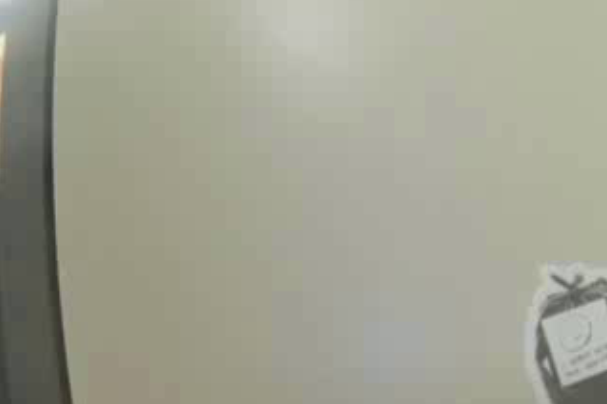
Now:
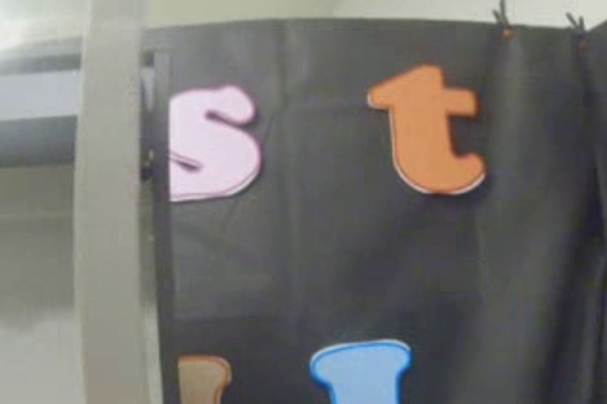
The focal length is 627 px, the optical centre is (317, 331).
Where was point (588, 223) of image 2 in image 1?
out of view
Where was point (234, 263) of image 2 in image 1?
hidden
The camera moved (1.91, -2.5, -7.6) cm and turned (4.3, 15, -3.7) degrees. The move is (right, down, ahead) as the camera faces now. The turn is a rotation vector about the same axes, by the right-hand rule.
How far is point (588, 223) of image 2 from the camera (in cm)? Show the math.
In image 1: out of view, so can't triangulate
Depth ~ 99.7 cm
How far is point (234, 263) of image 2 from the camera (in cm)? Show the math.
In image 1: hidden, so can't triangulate
Depth ~ 100.6 cm
